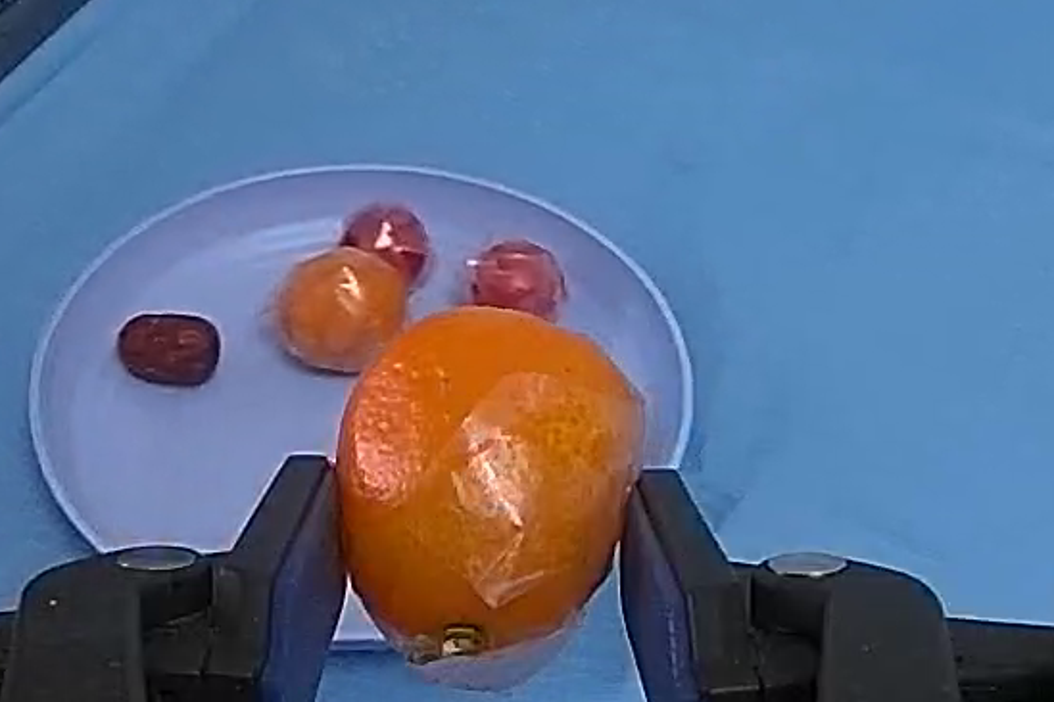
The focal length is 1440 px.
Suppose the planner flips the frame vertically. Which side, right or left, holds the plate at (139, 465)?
left

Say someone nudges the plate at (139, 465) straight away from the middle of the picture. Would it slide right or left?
left

